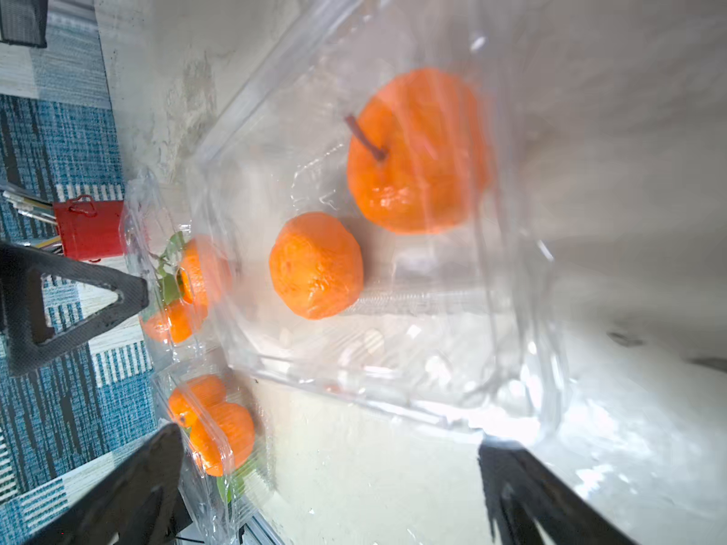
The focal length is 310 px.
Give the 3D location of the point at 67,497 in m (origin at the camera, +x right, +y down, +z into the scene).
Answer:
(-0.612, 0.436, 0.574)

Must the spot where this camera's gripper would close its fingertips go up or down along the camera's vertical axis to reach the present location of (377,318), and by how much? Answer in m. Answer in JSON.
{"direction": "up", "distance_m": 0.024}

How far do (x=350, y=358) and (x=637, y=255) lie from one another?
0.154 meters

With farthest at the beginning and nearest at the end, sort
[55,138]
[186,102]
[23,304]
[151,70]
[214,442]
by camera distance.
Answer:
[55,138]
[151,70]
[186,102]
[214,442]
[23,304]

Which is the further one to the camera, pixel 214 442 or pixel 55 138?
pixel 55 138

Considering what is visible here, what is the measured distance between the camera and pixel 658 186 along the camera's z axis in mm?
105

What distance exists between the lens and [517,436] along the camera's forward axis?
0.483 ft

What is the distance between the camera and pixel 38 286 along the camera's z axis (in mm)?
150

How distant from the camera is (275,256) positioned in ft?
0.587

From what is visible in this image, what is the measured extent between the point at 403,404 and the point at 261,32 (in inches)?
10.08

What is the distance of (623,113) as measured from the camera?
107 millimetres

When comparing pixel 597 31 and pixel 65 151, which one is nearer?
pixel 597 31

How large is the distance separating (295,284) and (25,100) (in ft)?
2.338

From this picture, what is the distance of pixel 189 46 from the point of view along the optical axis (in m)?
0.287

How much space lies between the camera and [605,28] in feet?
0.346

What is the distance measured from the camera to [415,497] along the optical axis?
7.64 inches

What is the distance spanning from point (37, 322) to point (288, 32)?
0.218 meters

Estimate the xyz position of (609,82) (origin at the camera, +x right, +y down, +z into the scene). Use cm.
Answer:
(7.9, -5.8, 10.7)

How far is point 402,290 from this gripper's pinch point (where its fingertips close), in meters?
0.093

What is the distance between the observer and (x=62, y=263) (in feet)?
0.482

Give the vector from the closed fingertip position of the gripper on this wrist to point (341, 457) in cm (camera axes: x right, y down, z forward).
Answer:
(-0.9, 8.4, 14.4)

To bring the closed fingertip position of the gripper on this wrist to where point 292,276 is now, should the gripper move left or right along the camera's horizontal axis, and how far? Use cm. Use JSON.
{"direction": "left", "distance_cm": 3.1}

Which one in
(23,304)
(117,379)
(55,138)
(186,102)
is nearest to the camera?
(23,304)

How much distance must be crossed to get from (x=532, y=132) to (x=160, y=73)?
0.422 metres

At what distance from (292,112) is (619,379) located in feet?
0.705

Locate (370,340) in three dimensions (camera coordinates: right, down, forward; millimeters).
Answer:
(3, 40, 196)

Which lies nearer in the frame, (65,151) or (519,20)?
(519,20)
